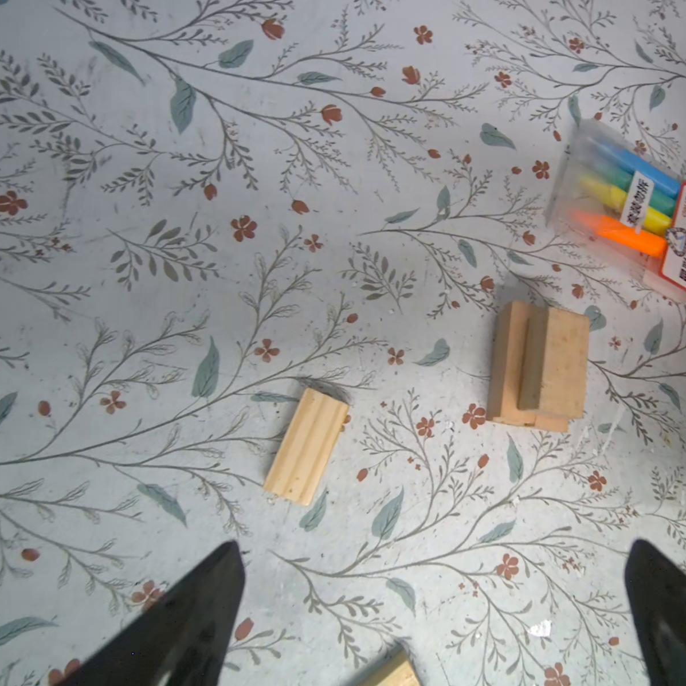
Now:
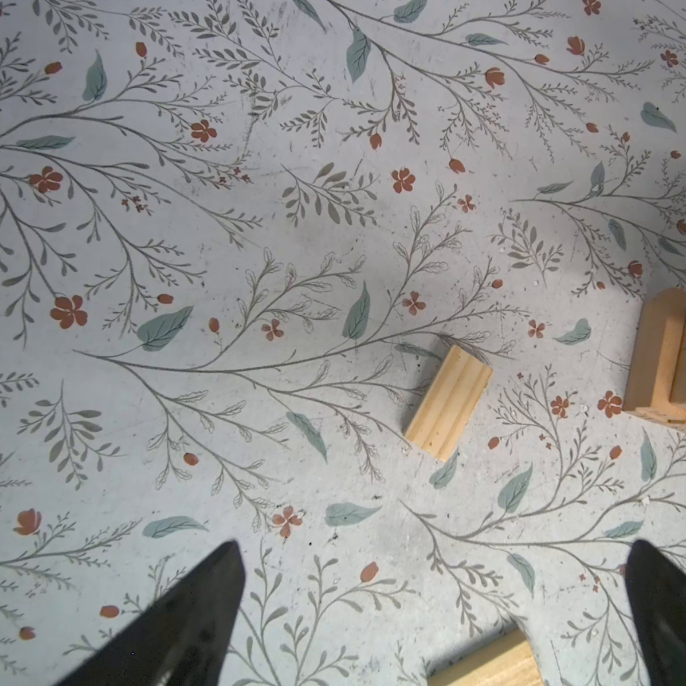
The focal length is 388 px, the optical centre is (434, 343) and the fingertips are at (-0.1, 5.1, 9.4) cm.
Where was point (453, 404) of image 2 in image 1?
[311, 446]
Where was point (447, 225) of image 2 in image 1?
[295, 267]
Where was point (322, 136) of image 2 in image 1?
[151, 193]
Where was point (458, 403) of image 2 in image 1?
[316, 445]
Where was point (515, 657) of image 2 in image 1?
[396, 679]
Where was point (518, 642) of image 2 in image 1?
[401, 663]
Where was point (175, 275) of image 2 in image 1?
out of view
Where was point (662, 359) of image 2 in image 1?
[508, 369]
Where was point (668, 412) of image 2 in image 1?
[518, 418]
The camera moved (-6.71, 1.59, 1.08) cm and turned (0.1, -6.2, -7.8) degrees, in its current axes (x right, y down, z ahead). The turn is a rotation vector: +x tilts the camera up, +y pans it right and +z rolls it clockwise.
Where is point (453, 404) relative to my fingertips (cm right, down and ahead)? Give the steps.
Same point in image 1: (311, 446)
Lens distortion: small
Corrected for the turn = (311, 446) rotated by (-0.1, 6.2, 7.8) degrees = (343, 429)
Disparity in x = 343 − 453 = -110 px
Pixels from centre = 343 − 434 = -91 px
Depth = (focal length × move right − pixels from centre × move ahead) ÷ disparity = (388 × (-6.71) − (-91) × 1.08) ÷ (-110) = (-2603.48 − (-98.28)) ÷ (-110) = -2505.2 ÷ (-110) = 22.8 cm
Right of the camera ≈ 1.1 cm
Down from the camera ≈ 3.3 cm
From the fingertips = (right, down, depth) − fingertips = (1.1, 3.3, 22.8) − (-0.1, 5.1, 9.4) = (1.2, -1.8, 13.4) cm
If I closed now, would that point be between the fingertips? no
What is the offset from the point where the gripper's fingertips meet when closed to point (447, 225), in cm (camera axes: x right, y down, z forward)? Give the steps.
Same point in image 1: (295, 267)
Lens distortion: small
Corrected for the turn = (295, 267) rotated by (-0.1, 6.2, 7.8) degrees = (352, 255)
Disparity in x = 352 − 447 = -95 px
Pixels from centre = 352 − 434 = -82 px
Depth = (focal length × move right − pixels from centre × move ahead) ÷ disparity = (388 × (-6.71) − (-82) × 1.08) ÷ (-95) = (-2603.48 − (-88.56)) ÷ (-95) = -2514.92 ÷ (-95) = 26.5 cm
Right of the camera ≈ 0.9 cm
Down from the camera ≈ -7.5 cm
From the fingertips = (right, down, depth) − fingertips = (0.9, -7.5, 26.5) − (-0.1, 5.1, 9.4) = (1.0, -12.6, 17.1) cm
If I closed now, would that point be between the fingertips? no
